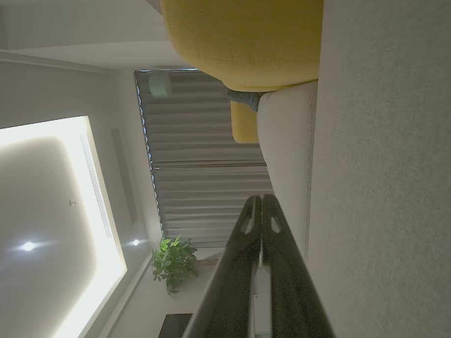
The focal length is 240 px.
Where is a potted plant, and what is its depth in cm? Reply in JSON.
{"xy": [173, 261], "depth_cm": 356.1}
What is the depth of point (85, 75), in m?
2.870
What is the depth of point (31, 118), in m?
2.143
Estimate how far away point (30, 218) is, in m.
2.144
